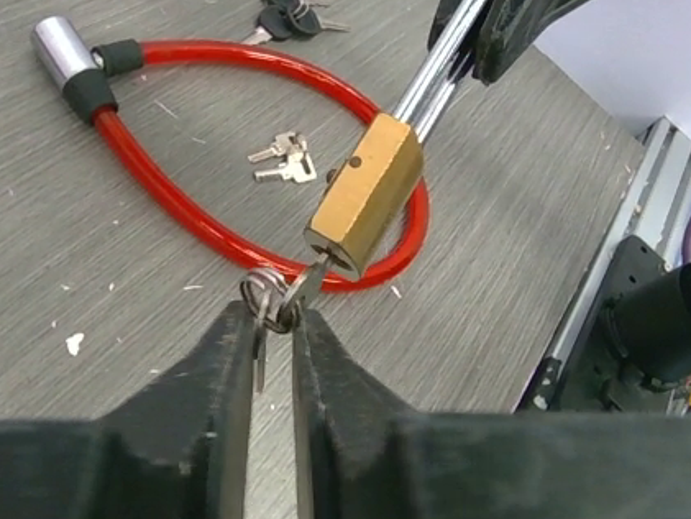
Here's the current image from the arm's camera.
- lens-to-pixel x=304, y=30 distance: 45 cm
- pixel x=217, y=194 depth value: 35 cm
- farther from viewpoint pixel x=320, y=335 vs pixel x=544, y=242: Pixel x=544, y=242
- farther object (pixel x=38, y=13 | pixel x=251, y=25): Pixel x=251, y=25
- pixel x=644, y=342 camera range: 42 cm
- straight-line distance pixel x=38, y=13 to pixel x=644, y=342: 42 cm
